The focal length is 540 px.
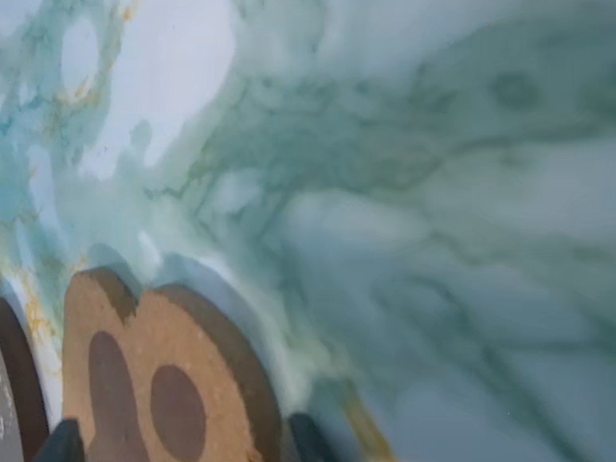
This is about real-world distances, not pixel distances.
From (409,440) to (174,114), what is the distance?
7.4 cm

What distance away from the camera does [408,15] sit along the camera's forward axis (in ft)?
0.25

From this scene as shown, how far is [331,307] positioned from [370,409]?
0.050 ft

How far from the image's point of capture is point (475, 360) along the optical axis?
0.260 ft

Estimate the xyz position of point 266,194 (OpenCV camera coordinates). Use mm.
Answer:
(-8, -7, 100)

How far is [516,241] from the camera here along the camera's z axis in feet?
0.24

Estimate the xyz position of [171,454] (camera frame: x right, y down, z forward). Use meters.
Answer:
(-0.032, 0.048, 0.129)

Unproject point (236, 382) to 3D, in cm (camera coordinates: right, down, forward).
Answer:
(-1.4, 2.6, 10.5)

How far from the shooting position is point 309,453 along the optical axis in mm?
91

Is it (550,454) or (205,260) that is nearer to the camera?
(550,454)

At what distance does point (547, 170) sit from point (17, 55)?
0.19 metres

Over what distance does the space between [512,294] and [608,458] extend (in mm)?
18

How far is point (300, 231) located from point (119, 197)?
0.222 feet

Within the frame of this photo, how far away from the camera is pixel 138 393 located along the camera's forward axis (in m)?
0.14

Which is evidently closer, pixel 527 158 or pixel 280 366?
pixel 527 158

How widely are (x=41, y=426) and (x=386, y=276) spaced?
0.19 meters

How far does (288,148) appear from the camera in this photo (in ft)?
0.31

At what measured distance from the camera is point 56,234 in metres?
0.18

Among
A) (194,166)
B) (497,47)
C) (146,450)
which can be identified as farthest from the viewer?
(146,450)

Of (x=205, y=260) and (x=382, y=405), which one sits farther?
(x=205, y=260)

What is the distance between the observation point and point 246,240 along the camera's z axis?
106 mm

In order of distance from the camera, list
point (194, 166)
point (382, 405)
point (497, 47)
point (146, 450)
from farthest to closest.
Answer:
point (146, 450)
point (194, 166)
point (382, 405)
point (497, 47)

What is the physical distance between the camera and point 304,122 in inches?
3.58
